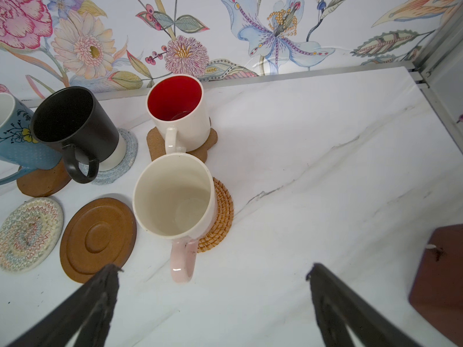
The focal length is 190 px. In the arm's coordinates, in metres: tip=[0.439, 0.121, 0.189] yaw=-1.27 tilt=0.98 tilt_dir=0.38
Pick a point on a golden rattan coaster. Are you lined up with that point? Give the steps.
Golden rattan coaster: at (217, 233)
Going straight down, the gripper lands at: (229, 281)
Offset right in the image ~ -0.013 m
Offset up in the image ~ 0.054 m
Image right, in the arm's axes = (cos(yaw), sin(yaw)) = (cos(-1.27), sin(-1.27)) = (0.296, -0.955)
Image up, in the arm's axes = (-sin(yaw), cos(yaw)) = (0.955, 0.296)
Move = offset right * image right + offset up * image up = -0.013 * (0.296, -0.955) + 0.054 * (0.955, 0.296) = (0.048, 0.028) m
New position = tip + move = (0.439, 0.121) + (0.048, 0.028) = (0.487, 0.149) m
Distance to move = sqrt(0.048**2 + 0.028**2) = 0.056 m
Lined up (within 0.02 m)? 0.056 >= 0.02, so no
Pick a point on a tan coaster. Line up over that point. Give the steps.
Tan coaster: at (156, 142)
Going straight down, the gripper lands at: (229, 281)
Offset right in the image ~ -0.122 m
Offset up in the image ~ 0.199 m
Image right, in the arm's axes = (cos(yaw), sin(yaw)) = (cos(-1.27), sin(-1.27)) = (0.296, -0.955)
Image up, in the arm's axes = (-sin(yaw), cos(yaw)) = (0.955, 0.296)
Move = offset right * image right + offset up * image up = -0.122 * (0.296, -0.955) + 0.199 * (0.955, 0.296) = (0.154, 0.175) m
New position = tip + move = (0.439, 0.121) + (0.154, 0.175) = (0.593, 0.296) m
Distance to move = sqrt(0.154**2 + 0.175**2) = 0.233 m
Lined up before the move (within 0.02 m)? 0.233 >= 0.02, so no
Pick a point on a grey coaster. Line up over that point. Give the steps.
Grey coaster: at (107, 176)
Going straight down, the gripper lands at: (229, 281)
Offset right in the image ~ -0.198 m
Offset up in the image ~ 0.142 m
Image right, in the arm's axes = (cos(yaw), sin(yaw)) = (cos(-1.27), sin(-1.27)) = (0.296, -0.955)
Image up, in the arm's axes = (-sin(yaw), cos(yaw)) = (0.955, 0.296)
Move = offset right * image right + offset up * image up = -0.198 * (0.296, -0.955) + 0.142 * (0.955, 0.296) = (0.077, 0.231) m
New position = tip + move = (0.439, 0.121) + (0.077, 0.231) = (0.516, 0.352) m
Distance to move = sqrt(0.077**2 + 0.231**2) = 0.243 m
Lined up before the move (within 0.02 m)? 0.243 >= 0.02, so no
